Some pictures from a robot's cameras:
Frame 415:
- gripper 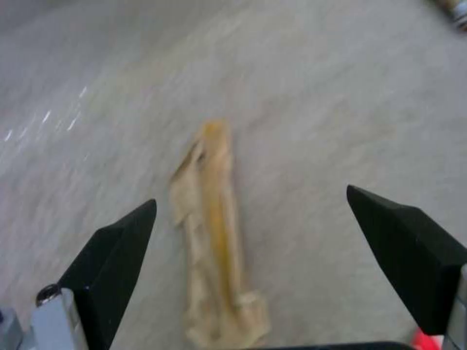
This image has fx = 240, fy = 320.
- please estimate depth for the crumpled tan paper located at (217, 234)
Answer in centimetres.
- 23.3 centimeters, roughly.
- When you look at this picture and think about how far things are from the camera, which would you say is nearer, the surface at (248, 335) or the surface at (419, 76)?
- That's the surface at (248, 335).
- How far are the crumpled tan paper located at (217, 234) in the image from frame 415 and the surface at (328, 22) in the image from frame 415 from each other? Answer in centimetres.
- Close to 30.9 centimeters.
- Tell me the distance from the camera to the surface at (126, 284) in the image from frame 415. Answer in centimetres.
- Somewhere near 9.2 centimeters.
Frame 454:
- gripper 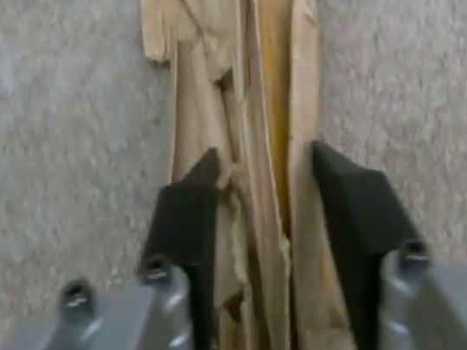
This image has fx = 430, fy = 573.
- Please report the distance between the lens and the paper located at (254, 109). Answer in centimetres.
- The camera is 13.4 centimeters from the paper located at (254, 109).
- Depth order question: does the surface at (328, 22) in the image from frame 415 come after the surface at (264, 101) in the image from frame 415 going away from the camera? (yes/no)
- yes
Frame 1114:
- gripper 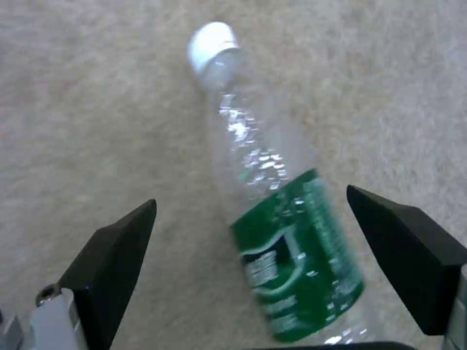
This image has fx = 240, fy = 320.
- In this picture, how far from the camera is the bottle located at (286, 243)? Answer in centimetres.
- Around 11.8 centimeters.
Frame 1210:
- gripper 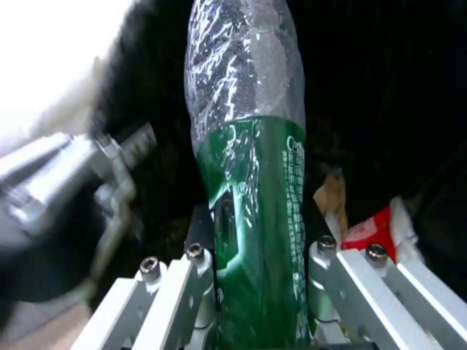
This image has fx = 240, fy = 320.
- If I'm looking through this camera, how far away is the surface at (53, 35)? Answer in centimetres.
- The depth is 36.0 centimeters.
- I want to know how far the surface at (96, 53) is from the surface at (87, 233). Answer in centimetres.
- Straight line: 32.5 centimeters.
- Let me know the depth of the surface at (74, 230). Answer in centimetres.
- Maybe 13.2 centimeters.
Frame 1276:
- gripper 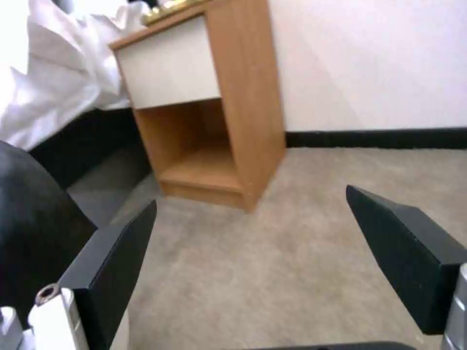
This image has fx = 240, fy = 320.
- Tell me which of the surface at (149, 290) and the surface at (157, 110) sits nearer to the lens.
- The surface at (149, 290) is nearer.
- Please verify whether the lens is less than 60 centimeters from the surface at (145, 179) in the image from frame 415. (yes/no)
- yes
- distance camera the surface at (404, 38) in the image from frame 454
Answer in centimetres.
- About 16.3 centimeters.
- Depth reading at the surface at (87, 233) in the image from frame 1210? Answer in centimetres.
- Close to 14.2 centimeters.
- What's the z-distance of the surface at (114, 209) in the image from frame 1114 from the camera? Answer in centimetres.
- Maybe 15.5 centimeters.
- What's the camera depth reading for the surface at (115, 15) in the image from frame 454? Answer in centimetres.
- That's 15.4 centimeters.
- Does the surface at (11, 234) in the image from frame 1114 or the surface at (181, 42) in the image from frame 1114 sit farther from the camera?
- the surface at (181, 42) in the image from frame 1114
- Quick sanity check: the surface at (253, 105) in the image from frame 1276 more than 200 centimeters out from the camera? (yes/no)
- no
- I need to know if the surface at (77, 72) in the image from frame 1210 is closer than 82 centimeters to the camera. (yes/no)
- yes
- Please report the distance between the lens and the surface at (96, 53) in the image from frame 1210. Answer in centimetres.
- The camera is 38.4 centimeters from the surface at (96, 53) in the image from frame 1210.
